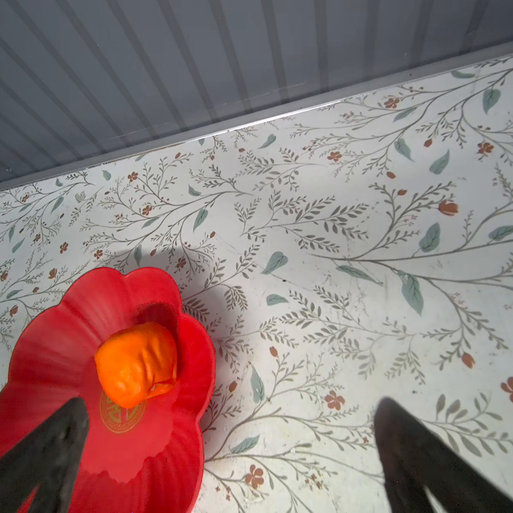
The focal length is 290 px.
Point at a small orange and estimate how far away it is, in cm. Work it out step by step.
Pixel: (137, 358)
Edge pixels: (123, 330), (153, 396)
Apparent span = √((153 - 123)² + (396 - 330)²) = 72 px
Physical span ≈ 6.0 cm
Depth = focal length × physical span / apparent span = 290 × 6.0 / 72 = 24.2 cm
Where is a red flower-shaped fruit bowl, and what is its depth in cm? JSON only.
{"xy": [142, 456], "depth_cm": 27.7}
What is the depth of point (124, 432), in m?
0.29
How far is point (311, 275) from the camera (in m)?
0.29
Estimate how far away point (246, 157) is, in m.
0.39
